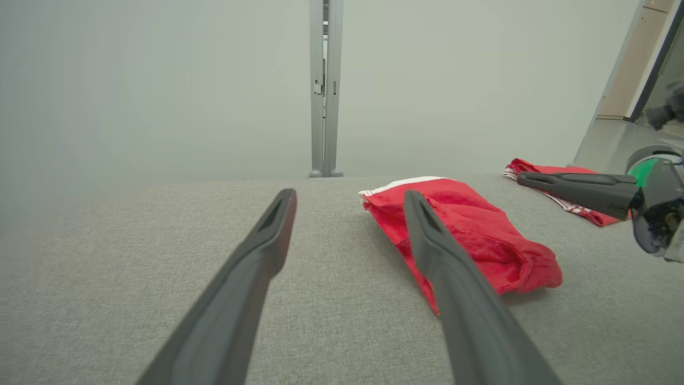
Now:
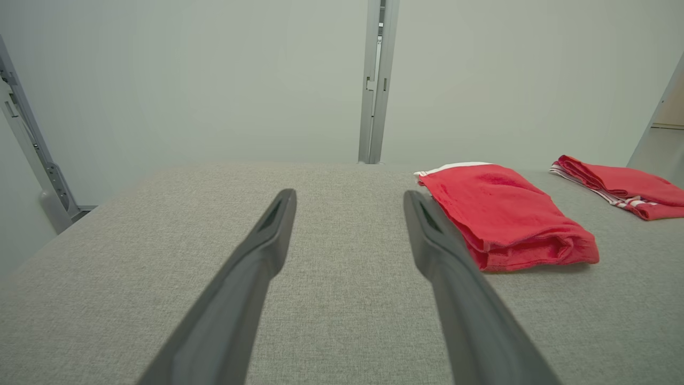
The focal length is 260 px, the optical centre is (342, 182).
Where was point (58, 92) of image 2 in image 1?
out of view
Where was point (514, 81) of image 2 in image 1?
[465, 81]
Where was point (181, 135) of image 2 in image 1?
[105, 150]
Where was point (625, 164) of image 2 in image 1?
[572, 160]
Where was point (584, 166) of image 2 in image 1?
[536, 168]
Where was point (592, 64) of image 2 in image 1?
[538, 64]
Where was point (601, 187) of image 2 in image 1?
[554, 191]
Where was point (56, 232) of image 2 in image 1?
out of view
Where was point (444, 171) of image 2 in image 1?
[392, 190]
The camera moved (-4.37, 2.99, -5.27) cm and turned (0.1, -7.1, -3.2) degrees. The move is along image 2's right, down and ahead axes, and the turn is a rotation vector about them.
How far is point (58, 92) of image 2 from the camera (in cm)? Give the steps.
In image 1: out of view, so can't triangulate
Depth: about 72.4 cm
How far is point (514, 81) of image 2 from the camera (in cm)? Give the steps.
In image 1: (465, 81)
Lens distortion: small
With the camera's turn undone = (465, 81) rotated by (-0.1, 7.1, 3.2) degrees = (513, 83)
Shift in y = 83 - 81 = 2 px, too small to triangulate
Depth: about 76.7 cm
